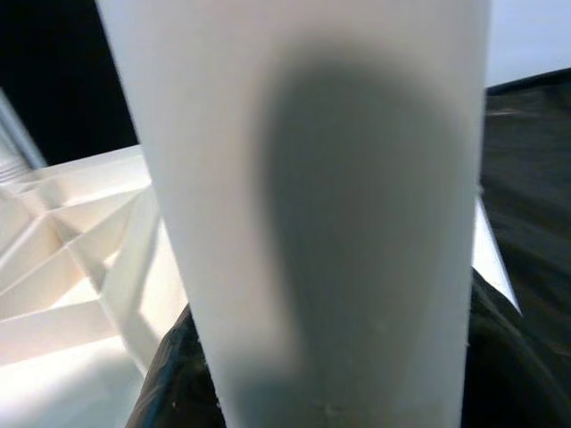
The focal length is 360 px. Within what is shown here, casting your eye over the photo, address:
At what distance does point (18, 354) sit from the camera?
0.201 metres

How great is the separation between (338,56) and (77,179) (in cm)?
37.1

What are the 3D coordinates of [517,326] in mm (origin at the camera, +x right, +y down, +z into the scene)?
(41, 21, 63)

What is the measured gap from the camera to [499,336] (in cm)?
6.1

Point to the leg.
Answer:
[330,224]

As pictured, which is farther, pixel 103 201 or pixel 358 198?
pixel 103 201

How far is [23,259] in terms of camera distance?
26.0cm

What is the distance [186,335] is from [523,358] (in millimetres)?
58

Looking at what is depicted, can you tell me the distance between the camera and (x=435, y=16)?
40mm

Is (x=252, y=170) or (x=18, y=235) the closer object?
(x=252, y=170)

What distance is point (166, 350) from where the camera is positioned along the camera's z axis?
65mm

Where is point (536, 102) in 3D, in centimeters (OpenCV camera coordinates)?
(29.8, -12.9, 42.9)

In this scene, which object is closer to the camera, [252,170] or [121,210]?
[252,170]

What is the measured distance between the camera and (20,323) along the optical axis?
0.202 m

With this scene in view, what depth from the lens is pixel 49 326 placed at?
0.203 m

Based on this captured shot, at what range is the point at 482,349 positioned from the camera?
62 mm

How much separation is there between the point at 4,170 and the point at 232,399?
1.408ft

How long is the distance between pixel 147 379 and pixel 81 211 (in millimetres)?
288
